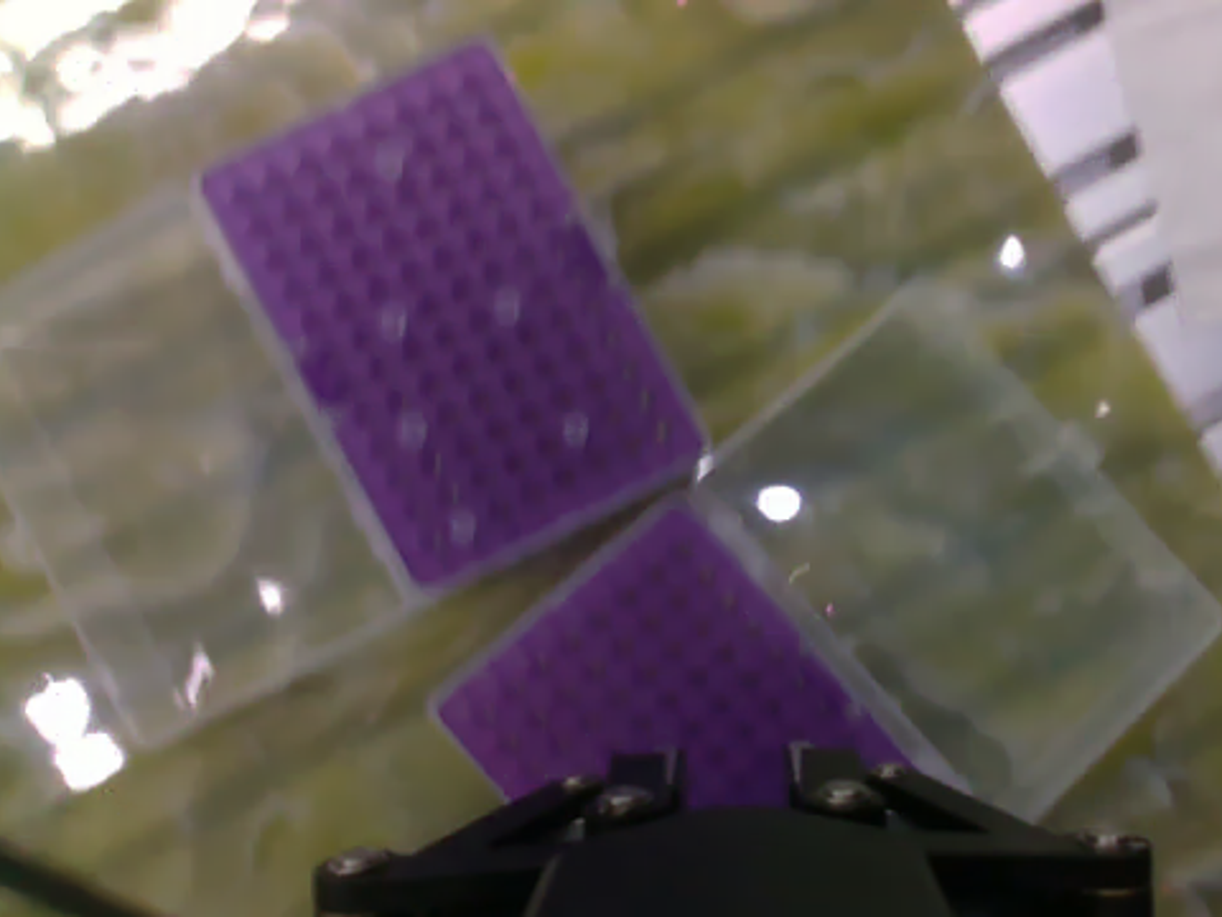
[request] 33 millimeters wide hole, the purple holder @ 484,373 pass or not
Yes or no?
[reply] No
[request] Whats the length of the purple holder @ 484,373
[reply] 112 millimeters
